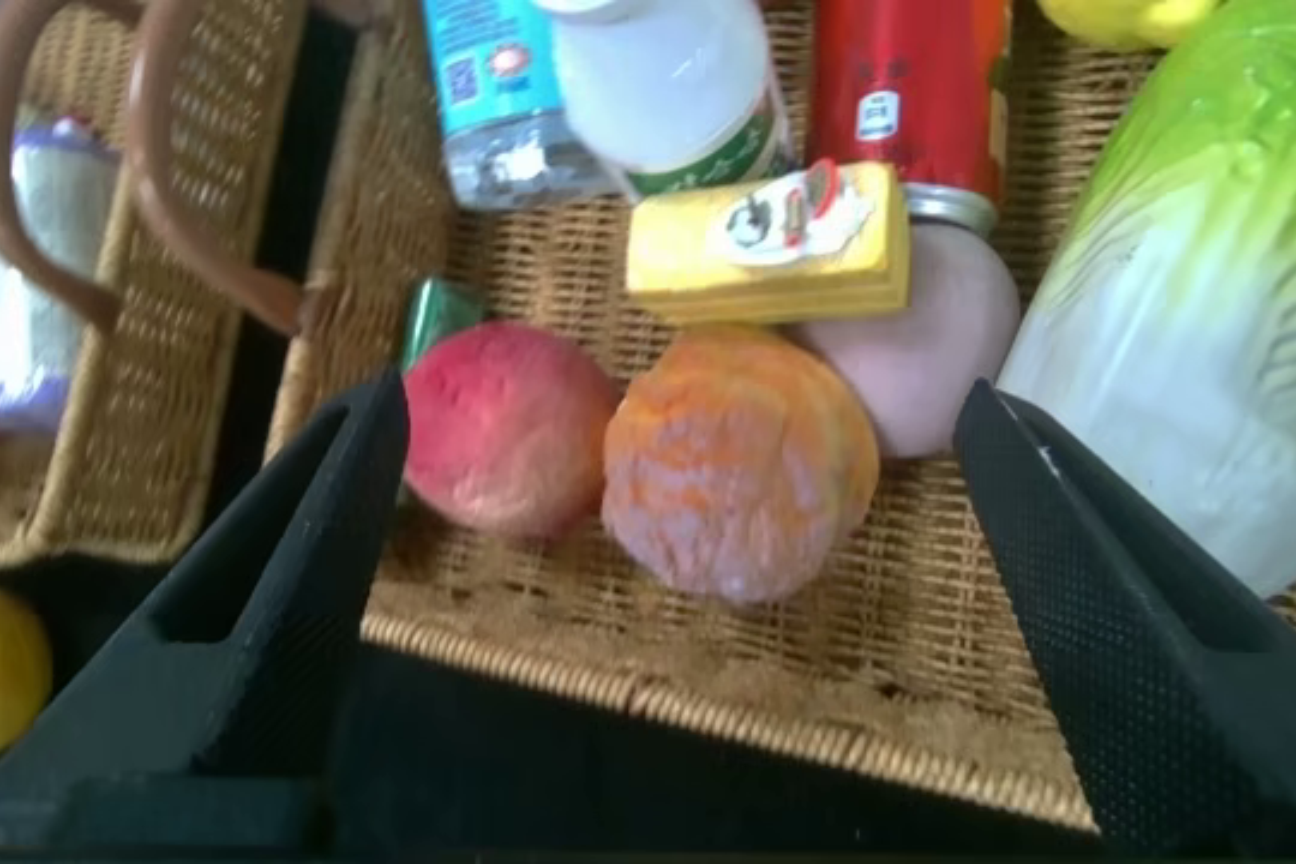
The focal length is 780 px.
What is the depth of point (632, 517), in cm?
20.3
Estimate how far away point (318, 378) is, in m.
0.252
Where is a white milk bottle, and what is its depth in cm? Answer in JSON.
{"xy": [663, 61], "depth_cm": 16.1}
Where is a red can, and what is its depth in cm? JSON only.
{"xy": [908, 99], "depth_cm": 20.7}
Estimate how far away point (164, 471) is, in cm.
32.1
